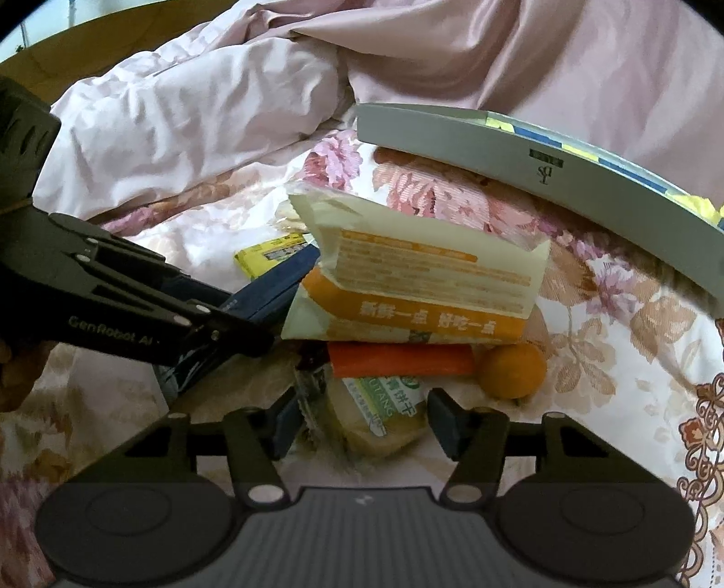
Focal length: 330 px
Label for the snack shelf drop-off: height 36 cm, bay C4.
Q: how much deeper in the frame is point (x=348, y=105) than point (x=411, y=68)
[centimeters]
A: 6.4
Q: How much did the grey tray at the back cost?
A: The photo gives no way to tell what the tray cost.
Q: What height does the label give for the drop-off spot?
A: The label gives a height of 36 cm.
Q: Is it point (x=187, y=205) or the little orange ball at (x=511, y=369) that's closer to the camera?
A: little orange ball at (x=511, y=369)
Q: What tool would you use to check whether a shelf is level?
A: A spirit level
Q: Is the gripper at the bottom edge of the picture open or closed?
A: Open, fingers apart
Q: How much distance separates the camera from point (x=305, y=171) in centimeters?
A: 35.2
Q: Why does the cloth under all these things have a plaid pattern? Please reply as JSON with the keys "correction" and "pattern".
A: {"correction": "The cloth isn't plaid, and the photo doesn't show why its design was chosen.", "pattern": "floral"}
